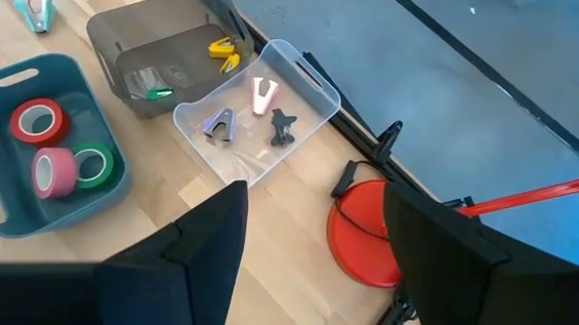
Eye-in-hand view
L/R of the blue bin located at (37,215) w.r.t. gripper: Left.
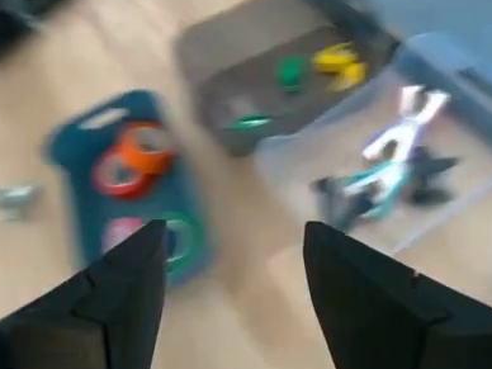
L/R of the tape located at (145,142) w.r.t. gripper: Left.
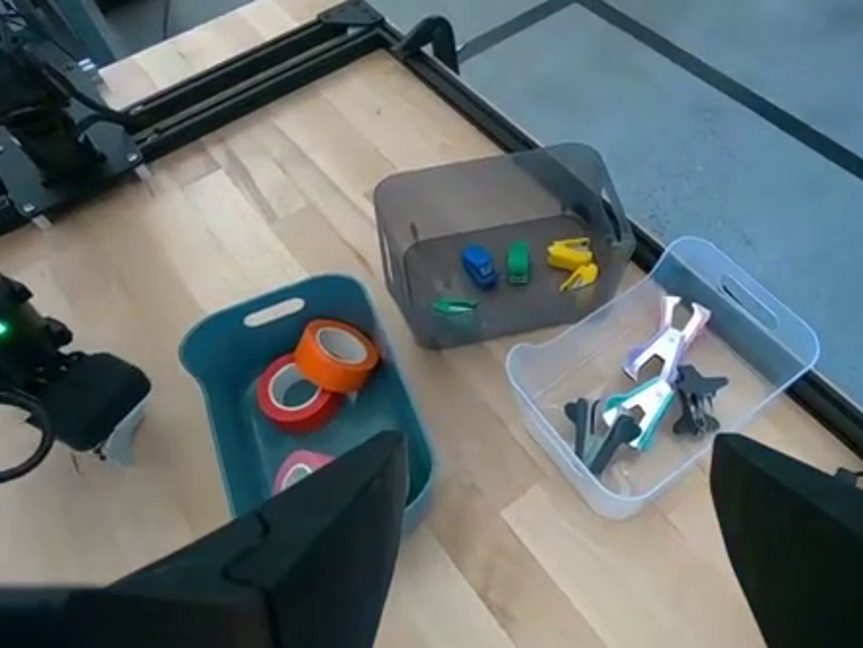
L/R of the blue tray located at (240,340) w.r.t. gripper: Left.
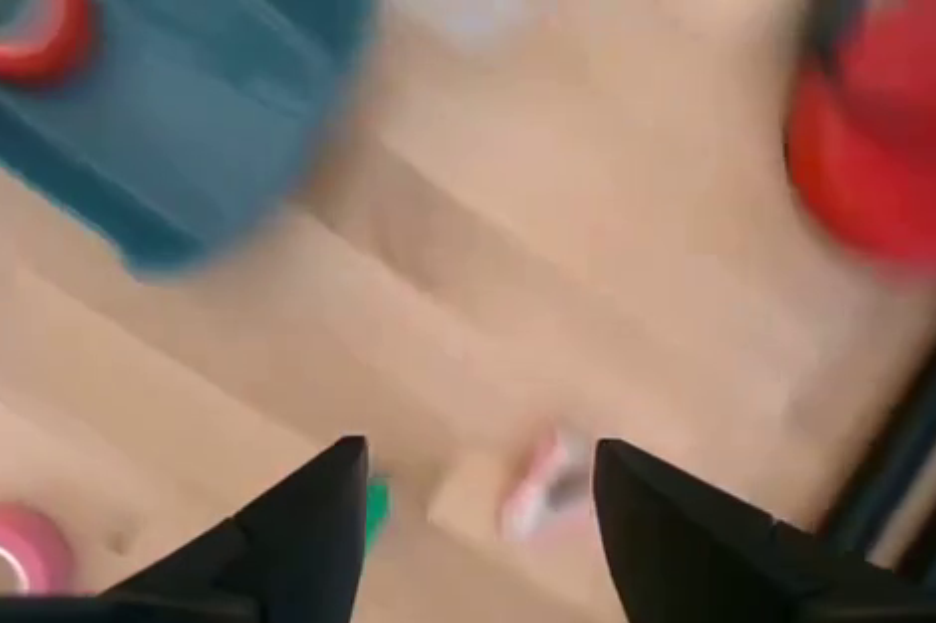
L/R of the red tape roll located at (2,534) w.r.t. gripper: Left.
